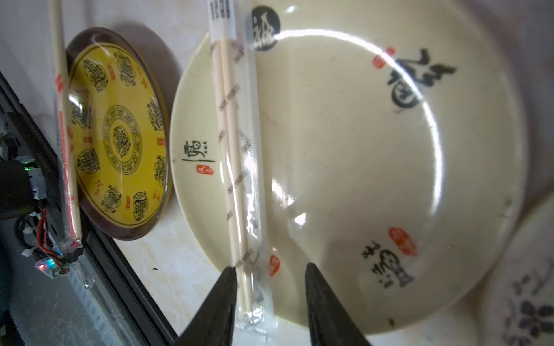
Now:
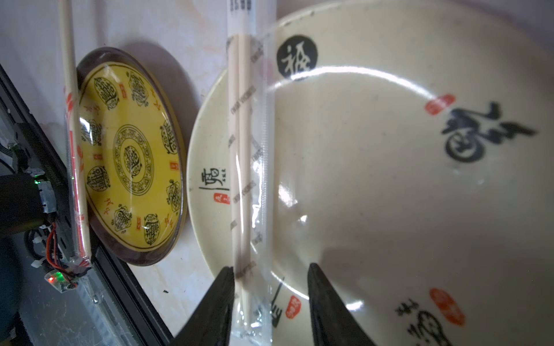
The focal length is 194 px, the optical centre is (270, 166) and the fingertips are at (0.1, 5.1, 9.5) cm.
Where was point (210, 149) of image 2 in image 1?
[192, 122]
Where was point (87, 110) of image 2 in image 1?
[76, 93]
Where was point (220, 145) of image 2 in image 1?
[201, 118]
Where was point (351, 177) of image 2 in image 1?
[316, 135]
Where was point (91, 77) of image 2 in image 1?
[81, 59]
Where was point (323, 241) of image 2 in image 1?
[298, 199]
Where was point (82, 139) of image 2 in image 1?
[71, 122]
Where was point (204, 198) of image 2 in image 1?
[187, 169]
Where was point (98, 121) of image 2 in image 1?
[88, 104]
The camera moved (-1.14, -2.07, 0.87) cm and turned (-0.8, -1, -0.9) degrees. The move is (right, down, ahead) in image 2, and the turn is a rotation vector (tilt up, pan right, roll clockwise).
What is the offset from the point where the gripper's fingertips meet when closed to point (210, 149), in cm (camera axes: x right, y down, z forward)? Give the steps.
Match in image 1: (192, 122)
Lens distortion: small
With the camera's turn undone = (192, 122) rotated by (0.8, 1, 0.9) degrees = (196, 118)
Disparity in y = 118 - 149 = -31 px
Pixels from centre = 118 - 166 = -48 px
Depth = (focal length · move down - pixels from centre · move ahead) / disparity = (194 · (-2.07) - (-48) · 0.87) / (-31) = (-401.58 - (-41.76)) / (-31) = -359.82 / (-31) = 11.6 cm
Right of the camera = (x - centre x) · depth / focal length = (210 - 270) · 11.6 / 194 = -3.6 cm
Down from the camera = (y - centre y) · depth / focal length = (149 - 166) · 11.6 / 194 = -1.0 cm
From the fingertips = (right, down, depth) - fingertips = (-3.6, -1.0, 11.6) - (0.1, 5.1, 9.5) = (-3.7, -6.1, 2.1) cm
Would the fingertips close on that exact spot? no
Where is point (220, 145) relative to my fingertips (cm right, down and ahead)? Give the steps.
Match in image 1: (201, 118)
Lens distortion: small
With the camera's turn undone = (201, 118) rotated by (0.8, 1, 0.9) degrees = (205, 114)
Disparity in y = 114 - 145 = -31 px
Pixels from centre = 114 - 166 = -52 px
Depth = (focal length · move down - pixels from centre · move ahead) / disparity = (194 · (-2.07) - (-52) · 0.87) / (-31) = (-401.58 - (-45.24)) / (-31) = -356.34 / (-31) = 11.5 cm
Right of the camera = (x - centre x) · depth / focal length = (220 - 270) · 11.5 / 194 = -3.0 cm
Down from the camera = (y - centre y) · depth / focal length = (145 - 166) · 11.5 / 194 = -1.2 cm
From the fingertips = (right, down, depth) - fingertips = (-3.0, -1.2, 11.5) - (0.1, 5.1, 9.5) = (-3.1, -6.3, 2.0) cm
Would the fingertips close on that exact spot? no
